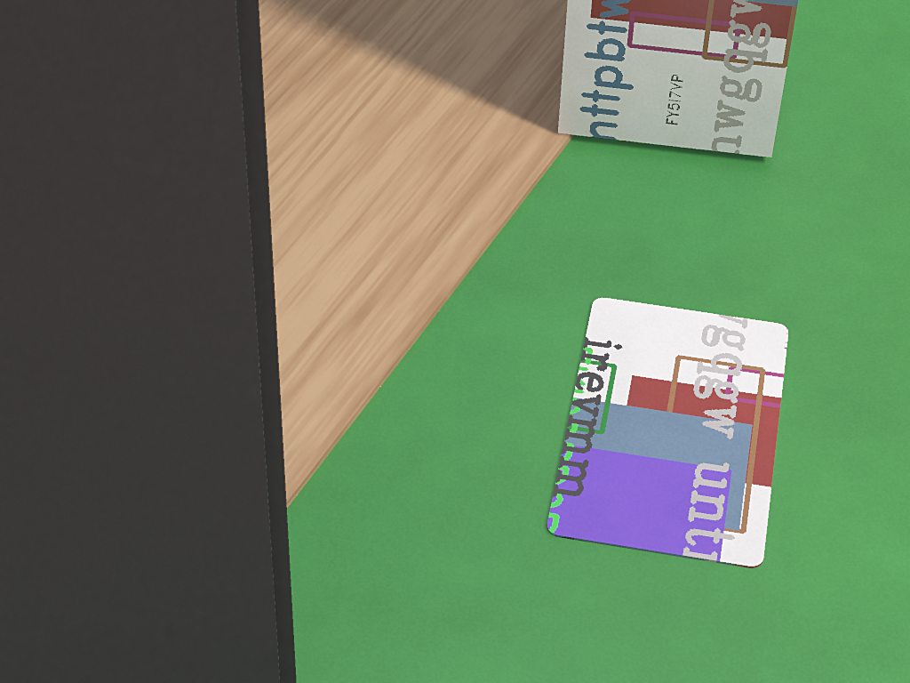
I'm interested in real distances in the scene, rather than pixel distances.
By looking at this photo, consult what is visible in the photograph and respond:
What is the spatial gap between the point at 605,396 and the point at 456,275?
59 mm

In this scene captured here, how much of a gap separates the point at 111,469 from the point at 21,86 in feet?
0.296

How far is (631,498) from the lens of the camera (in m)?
0.528

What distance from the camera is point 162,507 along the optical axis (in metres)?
0.396

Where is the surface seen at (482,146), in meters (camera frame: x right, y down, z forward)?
(0.008, -0.058, 0.620)

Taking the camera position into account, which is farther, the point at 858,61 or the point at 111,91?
the point at 858,61

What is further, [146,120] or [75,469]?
[75,469]

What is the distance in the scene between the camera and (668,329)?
1.871 ft

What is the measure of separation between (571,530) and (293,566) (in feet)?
0.228

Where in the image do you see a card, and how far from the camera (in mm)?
(672, 433), 544 mm

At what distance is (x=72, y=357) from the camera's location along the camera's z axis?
36.5cm

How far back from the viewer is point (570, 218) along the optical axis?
1.976ft

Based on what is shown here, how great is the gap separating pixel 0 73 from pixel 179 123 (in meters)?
0.029

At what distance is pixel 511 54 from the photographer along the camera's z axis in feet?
2.136

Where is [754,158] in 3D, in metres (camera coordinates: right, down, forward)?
(0.089, -0.054, 0.622)

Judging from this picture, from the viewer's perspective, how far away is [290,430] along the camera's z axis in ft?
1.770

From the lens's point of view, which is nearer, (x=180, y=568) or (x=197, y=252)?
(x=197, y=252)

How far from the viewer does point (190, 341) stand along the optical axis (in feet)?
1.197
